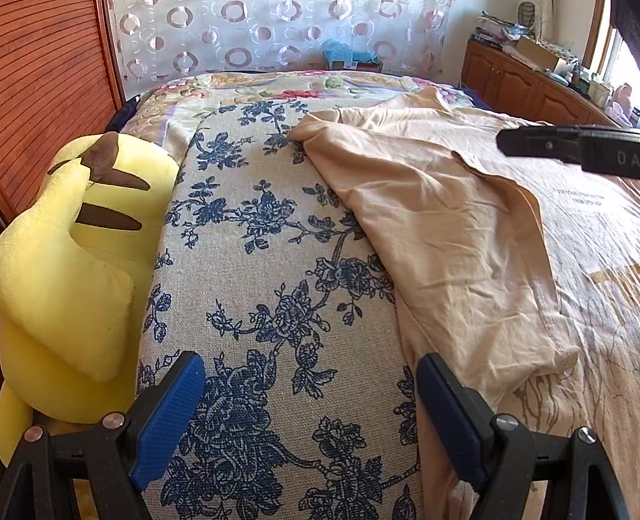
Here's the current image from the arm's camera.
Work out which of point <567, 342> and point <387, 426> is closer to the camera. point <387, 426>
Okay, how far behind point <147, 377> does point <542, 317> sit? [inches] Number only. 1.0
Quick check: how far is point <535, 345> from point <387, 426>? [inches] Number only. 3.1
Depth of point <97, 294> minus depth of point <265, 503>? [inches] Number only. 5.4
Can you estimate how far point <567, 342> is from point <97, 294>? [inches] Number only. 12.9
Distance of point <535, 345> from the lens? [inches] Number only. 4.5
